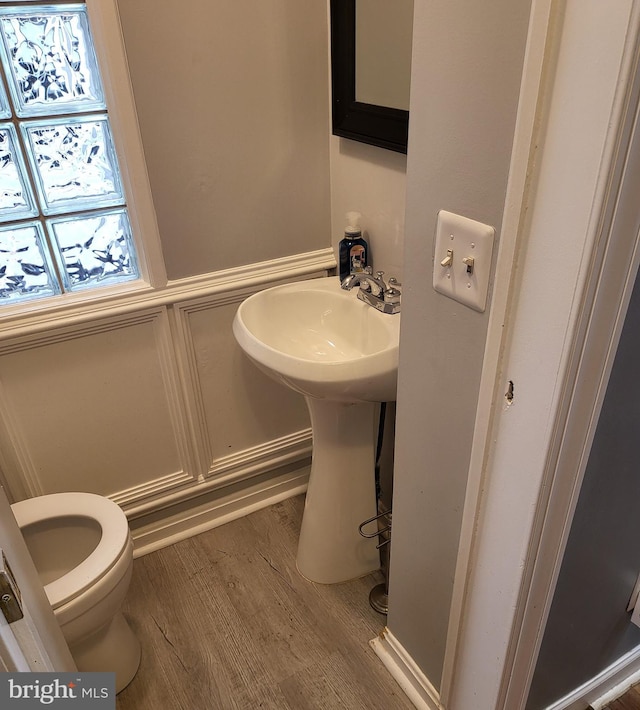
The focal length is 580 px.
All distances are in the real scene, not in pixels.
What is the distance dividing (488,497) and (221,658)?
3.02 ft

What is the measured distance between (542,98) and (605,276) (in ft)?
0.70

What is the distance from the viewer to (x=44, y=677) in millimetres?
656

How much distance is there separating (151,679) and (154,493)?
0.49 meters

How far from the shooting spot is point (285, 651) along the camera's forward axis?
1.47 meters

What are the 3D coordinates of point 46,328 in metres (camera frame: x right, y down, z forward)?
(-0.66, -0.06, 1.40)

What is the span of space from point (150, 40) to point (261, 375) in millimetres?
904

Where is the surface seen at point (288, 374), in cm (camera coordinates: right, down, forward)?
(-7, 4, 121)

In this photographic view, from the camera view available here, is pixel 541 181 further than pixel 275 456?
No

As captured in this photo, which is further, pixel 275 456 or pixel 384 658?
pixel 275 456

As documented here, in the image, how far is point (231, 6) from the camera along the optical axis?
1330 millimetres

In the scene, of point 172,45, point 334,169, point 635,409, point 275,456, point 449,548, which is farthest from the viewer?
point 275,456

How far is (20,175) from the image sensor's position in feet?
4.44

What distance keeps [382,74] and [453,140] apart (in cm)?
63

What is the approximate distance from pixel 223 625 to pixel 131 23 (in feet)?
4.81

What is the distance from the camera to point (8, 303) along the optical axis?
142cm

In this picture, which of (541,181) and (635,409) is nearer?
(541,181)

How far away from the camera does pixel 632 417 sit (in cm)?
86

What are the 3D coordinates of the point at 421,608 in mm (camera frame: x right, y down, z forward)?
(216, 540, 1240)

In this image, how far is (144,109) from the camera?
1.33 meters

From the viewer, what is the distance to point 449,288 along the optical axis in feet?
2.88

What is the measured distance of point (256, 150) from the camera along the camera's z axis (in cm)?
150

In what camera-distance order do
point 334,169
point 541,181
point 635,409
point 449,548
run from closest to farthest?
point 541,181 → point 635,409 → point 449,548 → point 334,169
